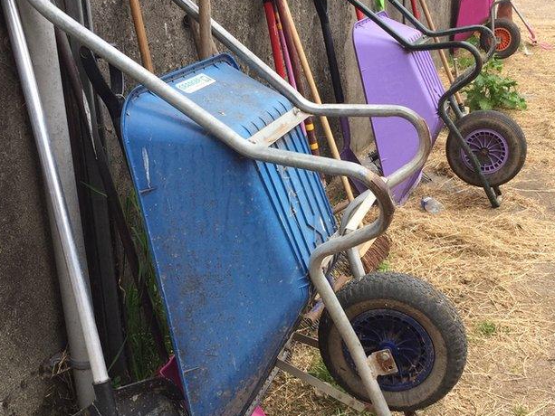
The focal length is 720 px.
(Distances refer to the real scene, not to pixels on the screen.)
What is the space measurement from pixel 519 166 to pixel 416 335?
2070 mm

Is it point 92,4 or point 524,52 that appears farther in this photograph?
point 524,52

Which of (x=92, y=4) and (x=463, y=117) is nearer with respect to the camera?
(x=92, y=4)

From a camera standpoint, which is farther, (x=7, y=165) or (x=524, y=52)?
(x=524, y=52)

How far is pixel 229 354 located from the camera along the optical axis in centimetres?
188

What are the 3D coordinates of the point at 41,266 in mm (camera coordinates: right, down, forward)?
(-634, 157, 1987)

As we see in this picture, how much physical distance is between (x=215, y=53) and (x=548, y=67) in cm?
569

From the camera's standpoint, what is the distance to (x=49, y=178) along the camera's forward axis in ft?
5.70

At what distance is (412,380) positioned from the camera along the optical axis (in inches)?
81.6

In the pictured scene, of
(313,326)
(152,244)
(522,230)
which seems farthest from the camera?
(522,230)

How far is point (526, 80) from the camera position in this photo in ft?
22.3

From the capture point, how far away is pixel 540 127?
5280mm

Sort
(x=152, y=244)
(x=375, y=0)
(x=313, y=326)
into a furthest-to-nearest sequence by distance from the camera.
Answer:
(x=375, y=0) → (x=313, y=326) → (x=152, y=244)

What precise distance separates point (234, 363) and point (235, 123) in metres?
0.62

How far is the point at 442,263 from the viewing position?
331 centimetres

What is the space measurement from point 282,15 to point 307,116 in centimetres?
109

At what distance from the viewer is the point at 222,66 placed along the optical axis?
2.23m

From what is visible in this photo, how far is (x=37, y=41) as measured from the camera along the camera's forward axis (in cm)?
184

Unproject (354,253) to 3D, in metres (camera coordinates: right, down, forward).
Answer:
(0.23, 0.14, 2.18)

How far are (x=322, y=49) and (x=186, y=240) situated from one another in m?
2.46

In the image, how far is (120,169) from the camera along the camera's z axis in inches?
92.7

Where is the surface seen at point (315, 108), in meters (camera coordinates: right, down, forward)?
(0.11, -0.29, 2.10)

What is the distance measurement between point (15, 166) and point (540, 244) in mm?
2544
